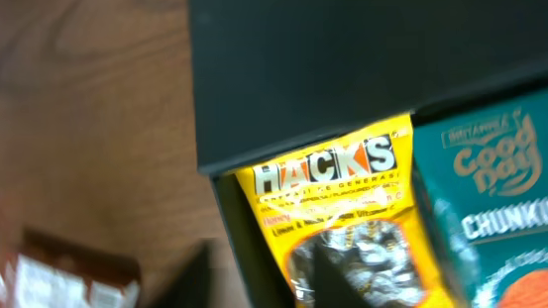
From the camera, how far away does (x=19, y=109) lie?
31.4cm

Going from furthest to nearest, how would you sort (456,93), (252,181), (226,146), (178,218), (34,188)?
1. (34,188)
2. (178,218)
3. (252,181)
4. (226,146)
5. (456,93)

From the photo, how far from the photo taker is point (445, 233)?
18.9cm

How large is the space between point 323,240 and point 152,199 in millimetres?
160

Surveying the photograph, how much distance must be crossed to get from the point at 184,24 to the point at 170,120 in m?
0.08

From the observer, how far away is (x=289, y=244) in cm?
21.3

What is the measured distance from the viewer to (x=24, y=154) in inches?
12.45

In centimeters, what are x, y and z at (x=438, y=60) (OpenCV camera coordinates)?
(7.8, -4.5, 15.6)

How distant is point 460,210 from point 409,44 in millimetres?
96

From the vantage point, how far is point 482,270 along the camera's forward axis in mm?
184

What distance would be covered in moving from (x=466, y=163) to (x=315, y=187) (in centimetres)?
8.4

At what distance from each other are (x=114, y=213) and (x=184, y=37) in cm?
17.4

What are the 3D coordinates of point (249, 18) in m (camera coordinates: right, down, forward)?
(-0.017, -0.092, 0.213)

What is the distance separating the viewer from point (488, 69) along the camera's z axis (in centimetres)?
14.7

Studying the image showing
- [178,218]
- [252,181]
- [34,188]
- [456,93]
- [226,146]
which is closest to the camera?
[456,93]

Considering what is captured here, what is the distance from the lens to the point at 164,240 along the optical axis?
28.4 cm

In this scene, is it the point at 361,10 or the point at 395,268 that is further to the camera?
the point at 395,268

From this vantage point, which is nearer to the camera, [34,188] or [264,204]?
[264,204]

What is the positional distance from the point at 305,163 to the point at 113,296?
20.8 cm

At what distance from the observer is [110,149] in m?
0.29

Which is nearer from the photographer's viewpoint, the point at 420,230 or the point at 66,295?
the point at 420,230

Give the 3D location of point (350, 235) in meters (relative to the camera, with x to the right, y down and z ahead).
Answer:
(0.048, 0.051, 0.208)

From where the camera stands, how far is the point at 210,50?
215mm
